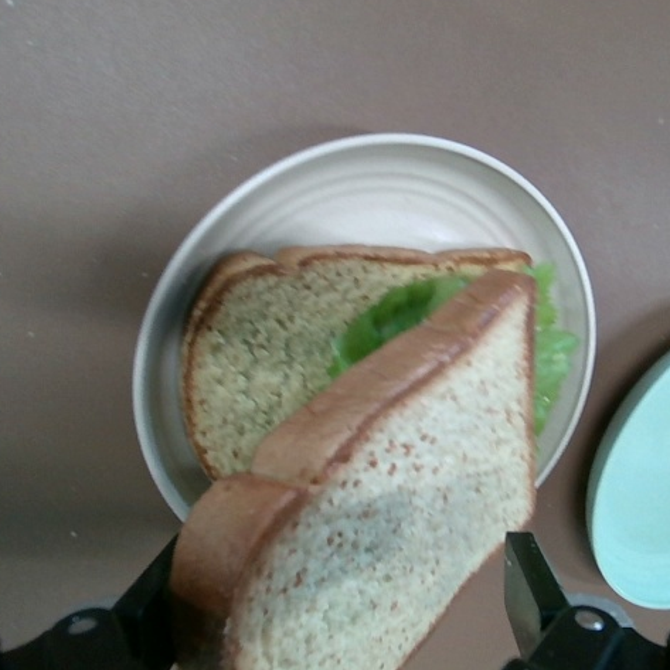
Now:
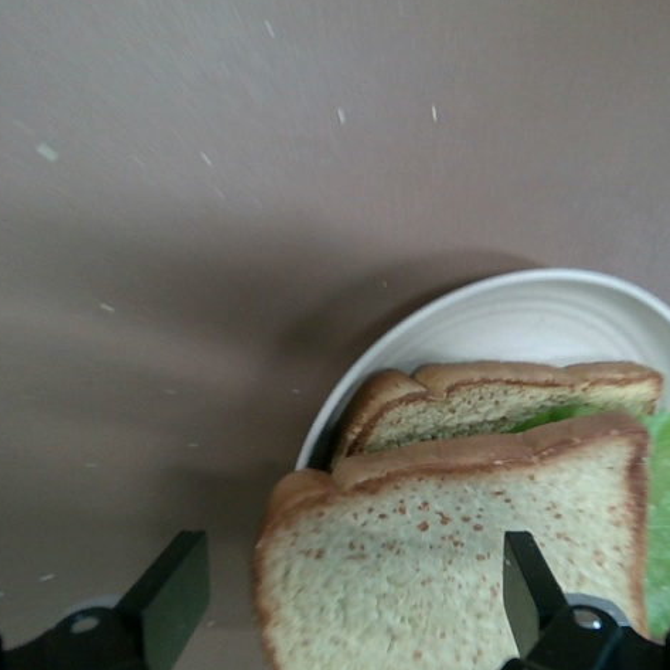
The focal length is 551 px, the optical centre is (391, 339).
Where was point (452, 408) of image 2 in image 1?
[307, 284]
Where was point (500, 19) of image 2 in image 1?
out of view
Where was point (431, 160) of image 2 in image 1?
[273, 19]
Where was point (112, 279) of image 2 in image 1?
out of view
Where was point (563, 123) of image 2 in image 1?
out of view
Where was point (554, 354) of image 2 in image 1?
[422, 238]
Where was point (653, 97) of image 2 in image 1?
out of view
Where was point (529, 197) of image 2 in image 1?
[384, 67]
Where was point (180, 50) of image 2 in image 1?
out of view
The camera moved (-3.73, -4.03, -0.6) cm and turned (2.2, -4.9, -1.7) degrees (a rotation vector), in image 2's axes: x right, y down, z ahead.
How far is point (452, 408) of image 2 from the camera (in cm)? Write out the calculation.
Match in image 1: (307, 284)
Lens distortion: small
Corrected for the turn = (307, 284) rotated by (-2.2, 4.9, 1.7) degrees = (356, 304)
Disparity in y = 304 - 408 = -104 px
Pixels from centre = 304 - 339 = -35 px
Depth = (focal length * move down - pixels from centre * move ahead) / disparity = (551 * (-4.03) - (-35) * (-0.6)) / (-104) = (-2220.53 - 21) / (-104) = -2241.53 / (-104) = 21.6 cm
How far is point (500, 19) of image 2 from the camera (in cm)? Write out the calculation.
Match in image 1: out of view, so can't triangulate
Estimated depth ≈ 19.9 cm
